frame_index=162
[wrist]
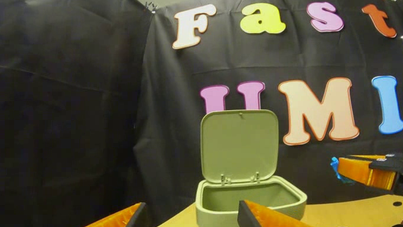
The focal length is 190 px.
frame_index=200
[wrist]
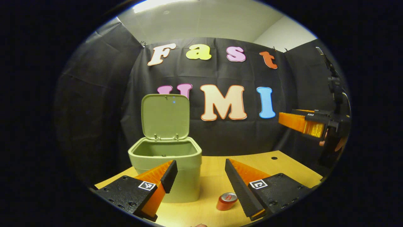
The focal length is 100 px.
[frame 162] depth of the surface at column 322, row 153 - 26 in
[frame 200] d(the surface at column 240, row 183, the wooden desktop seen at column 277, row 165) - 26 in
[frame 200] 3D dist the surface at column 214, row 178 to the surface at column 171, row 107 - 18 in
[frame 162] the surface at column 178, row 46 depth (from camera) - 38 in
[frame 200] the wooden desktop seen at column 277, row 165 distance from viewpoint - 17 in
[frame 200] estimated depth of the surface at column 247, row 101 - 27 in
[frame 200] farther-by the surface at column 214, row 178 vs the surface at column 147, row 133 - 3 in
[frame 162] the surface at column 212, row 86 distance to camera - 35 in
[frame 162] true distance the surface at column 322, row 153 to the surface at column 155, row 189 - 35 in
